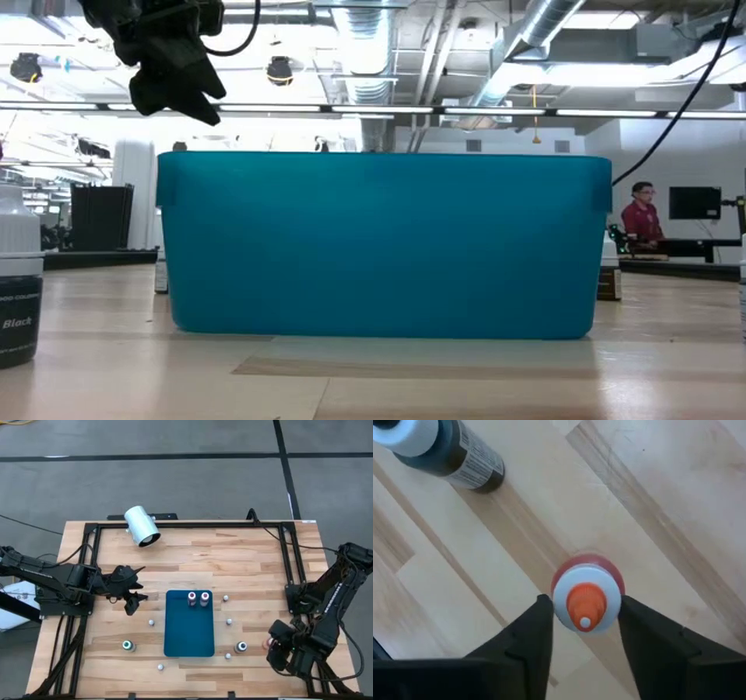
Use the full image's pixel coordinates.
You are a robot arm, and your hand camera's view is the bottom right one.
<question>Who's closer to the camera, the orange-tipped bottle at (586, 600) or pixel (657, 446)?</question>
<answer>The orange-tipped bottle at (586, 600), it seems.</answer>
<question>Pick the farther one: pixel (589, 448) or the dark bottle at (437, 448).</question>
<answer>It would be pixel (589, 448).</answer>
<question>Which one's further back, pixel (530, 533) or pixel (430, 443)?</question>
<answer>My answer is pixel (530, 533).</answer>
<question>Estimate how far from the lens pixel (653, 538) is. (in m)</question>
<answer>That's 0.187 meters.</answer>
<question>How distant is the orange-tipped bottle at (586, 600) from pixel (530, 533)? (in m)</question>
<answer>I'd say 0.117 meters.</answer>
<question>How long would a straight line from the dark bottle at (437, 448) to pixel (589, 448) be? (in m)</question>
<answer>Roughly 0.110 meters.</answer>
